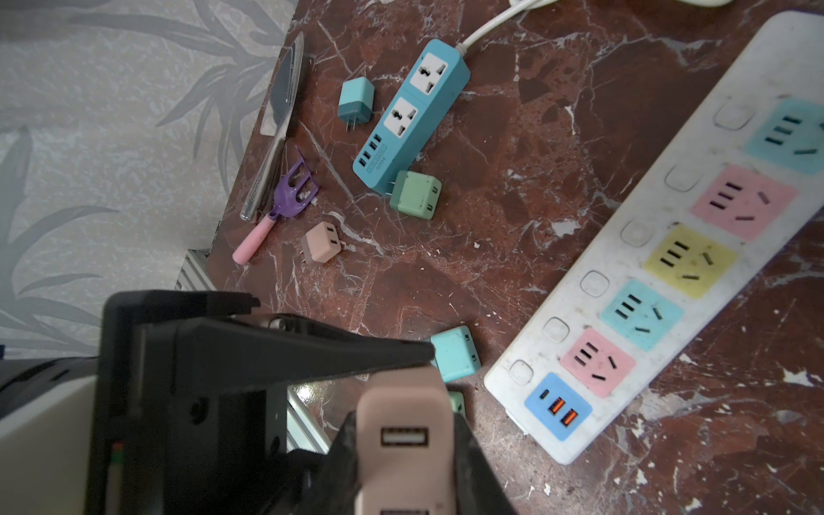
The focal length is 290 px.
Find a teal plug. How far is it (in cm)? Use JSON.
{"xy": [356, 101], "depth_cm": 36.8}
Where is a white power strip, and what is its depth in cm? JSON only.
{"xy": [731, 190], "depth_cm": 18.1}
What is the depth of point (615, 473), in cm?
21.9
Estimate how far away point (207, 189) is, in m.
0.61
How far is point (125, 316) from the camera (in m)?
0.09
